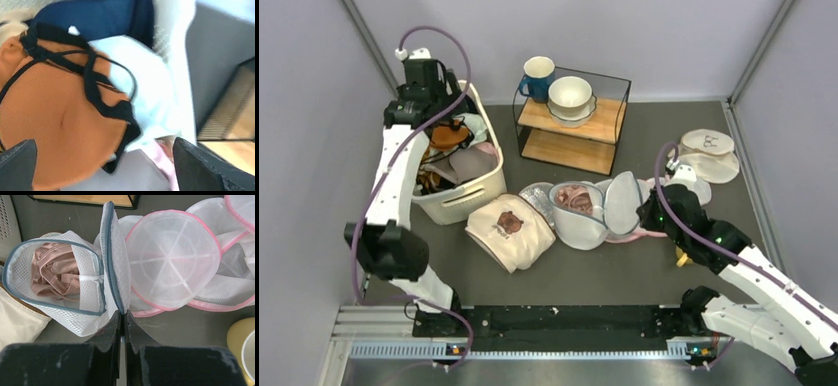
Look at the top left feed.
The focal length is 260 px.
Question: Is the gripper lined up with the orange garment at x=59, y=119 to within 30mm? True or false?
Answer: False

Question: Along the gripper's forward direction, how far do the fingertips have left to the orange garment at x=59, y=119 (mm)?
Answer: 73mm

